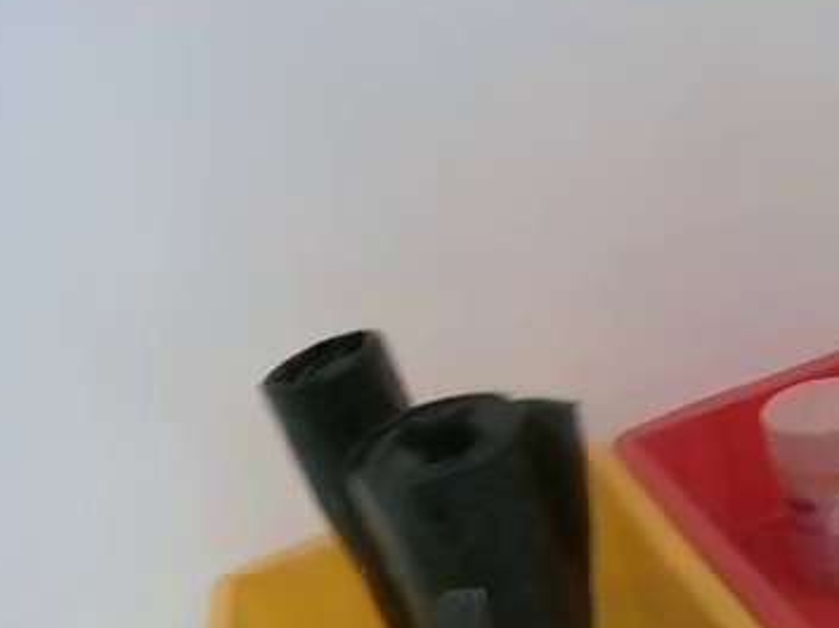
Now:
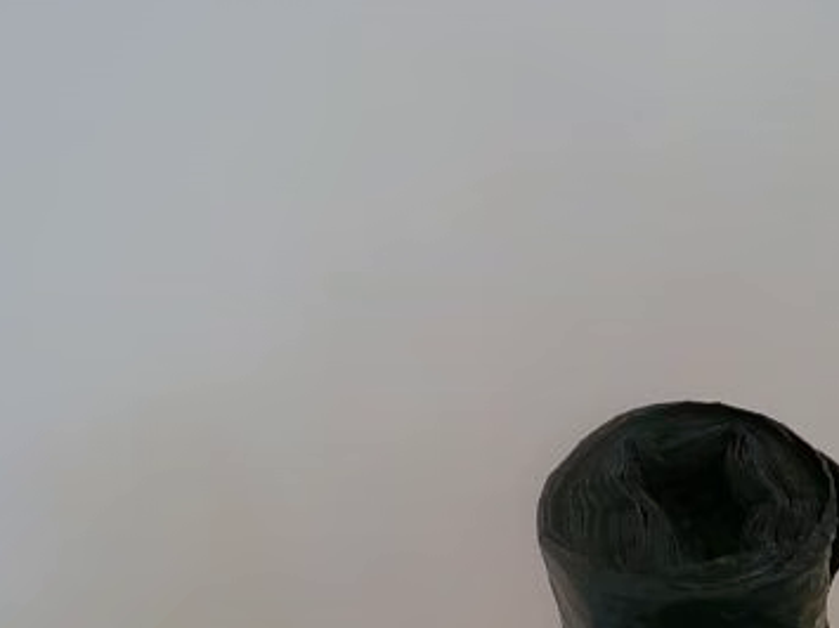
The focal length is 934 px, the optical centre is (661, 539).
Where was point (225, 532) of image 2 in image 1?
[271, 83]
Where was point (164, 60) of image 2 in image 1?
out of view
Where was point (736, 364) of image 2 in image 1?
out of view
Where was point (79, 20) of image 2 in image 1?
out of view
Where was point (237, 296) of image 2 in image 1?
out of view
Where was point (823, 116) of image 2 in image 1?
out of view
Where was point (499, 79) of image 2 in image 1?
out of view
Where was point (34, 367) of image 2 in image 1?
out of view
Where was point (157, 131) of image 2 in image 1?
out of view
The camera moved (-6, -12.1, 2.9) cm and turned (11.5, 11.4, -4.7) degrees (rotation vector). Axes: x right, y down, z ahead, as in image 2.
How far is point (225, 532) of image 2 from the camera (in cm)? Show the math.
In image 1: (271, 83)
Lens distortion: small
Corrected for the turn = (271, 83) rotated by (-11.5, -11.4, 4.7) degrees = (107, 226)
Parallax in y = 226 - 532 = -306 px
Pixels from centre = 226 - 539 = -313 px
Depth = (focal length * move down - pixels from centre * move ahead) / parallax = (934 * (-12.1) - (-313) * 2.9) / (-306) = (-11301.4 - (-907.7)) / (-306) = -10393.7 / (-306) = 34.0 cm
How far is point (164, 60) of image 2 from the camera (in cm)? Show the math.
In image 1: out of view, so can't triangulate
Estimated depth: about 29.2 cm
